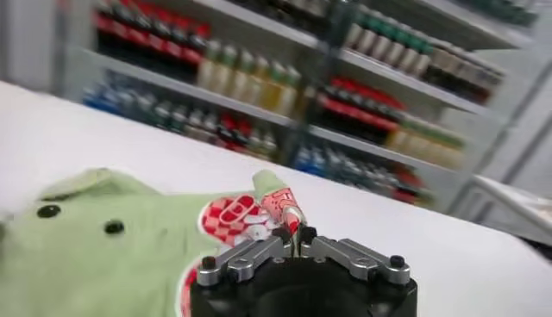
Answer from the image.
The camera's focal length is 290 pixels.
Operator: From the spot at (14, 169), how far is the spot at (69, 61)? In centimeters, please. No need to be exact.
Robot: Approximately 98 centimeters
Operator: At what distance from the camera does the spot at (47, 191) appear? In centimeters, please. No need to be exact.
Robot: Approximately 33 centimeters
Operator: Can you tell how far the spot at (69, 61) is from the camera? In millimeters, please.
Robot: Approximately 1095 millimeters
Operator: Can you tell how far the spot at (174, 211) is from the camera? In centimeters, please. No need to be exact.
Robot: Approximately 35 centimeters
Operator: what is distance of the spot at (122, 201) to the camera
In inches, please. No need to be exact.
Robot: Approximately 13 inches
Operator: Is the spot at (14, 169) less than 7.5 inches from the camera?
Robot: Nope
